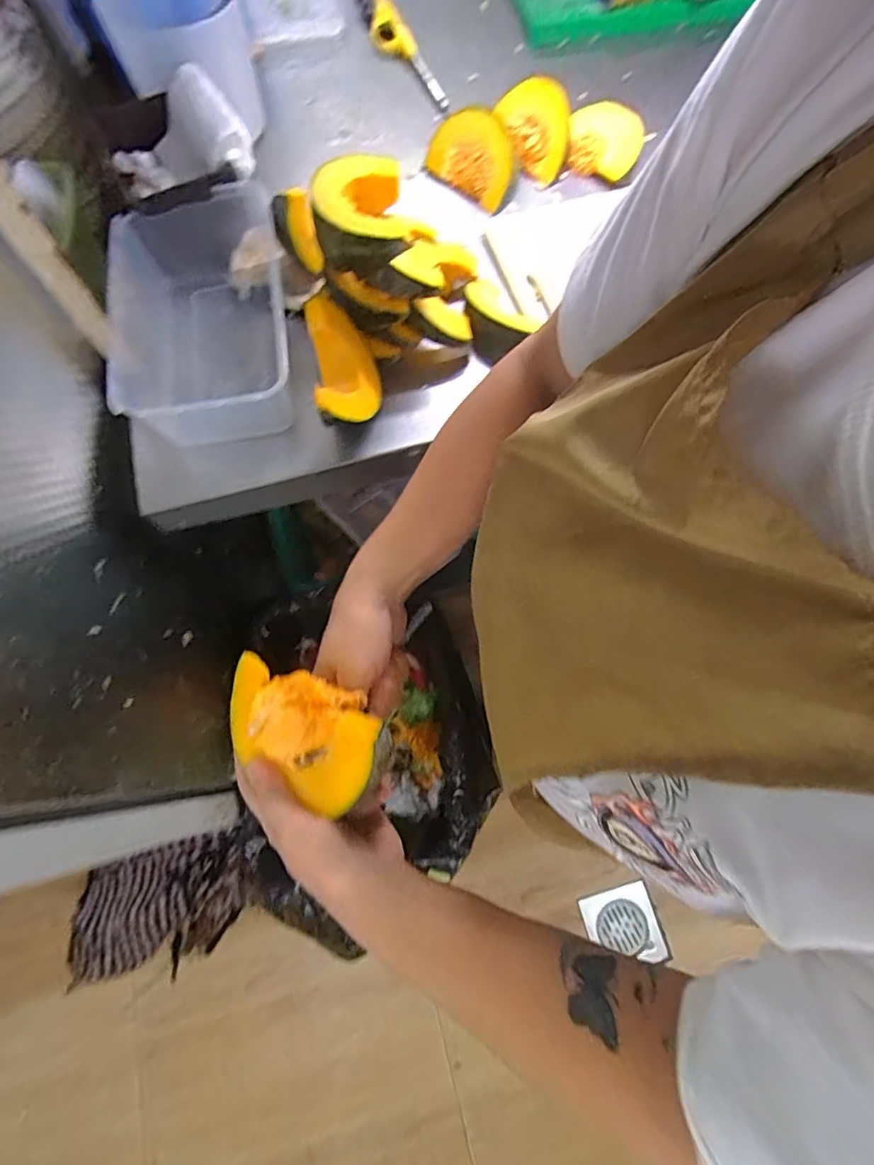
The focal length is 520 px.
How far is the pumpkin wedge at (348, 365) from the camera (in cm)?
50.3
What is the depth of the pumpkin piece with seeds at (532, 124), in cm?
65.4
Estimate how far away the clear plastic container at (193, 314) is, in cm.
52.7
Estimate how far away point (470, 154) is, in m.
0.615
